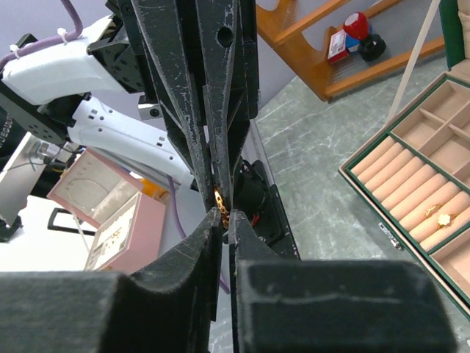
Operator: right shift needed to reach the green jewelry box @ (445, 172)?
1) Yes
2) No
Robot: 1)
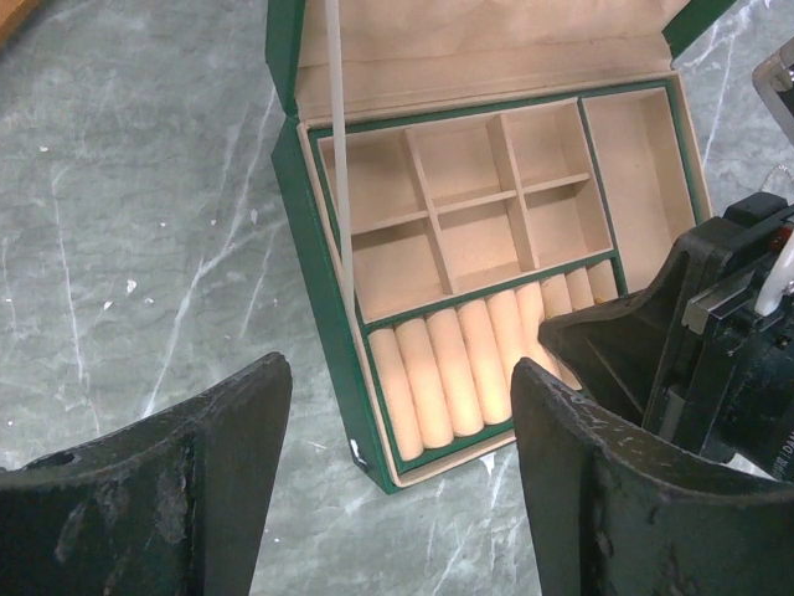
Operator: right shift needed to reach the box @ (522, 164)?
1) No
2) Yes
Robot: 2)
